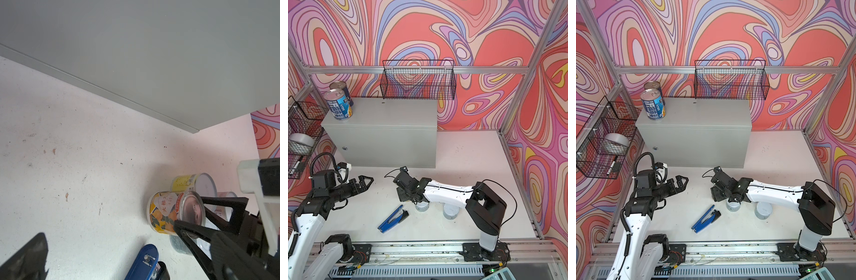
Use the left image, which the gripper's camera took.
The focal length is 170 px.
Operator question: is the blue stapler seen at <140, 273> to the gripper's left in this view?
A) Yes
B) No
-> B) No
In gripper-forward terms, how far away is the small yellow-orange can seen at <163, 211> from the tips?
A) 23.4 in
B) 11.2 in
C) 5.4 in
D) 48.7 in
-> C) 5.4 in
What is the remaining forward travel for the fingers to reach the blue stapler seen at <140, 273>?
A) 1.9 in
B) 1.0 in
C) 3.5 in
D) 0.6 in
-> C) 3.5 in
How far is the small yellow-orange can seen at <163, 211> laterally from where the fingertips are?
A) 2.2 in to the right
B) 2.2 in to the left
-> A) 2.2 in to the right
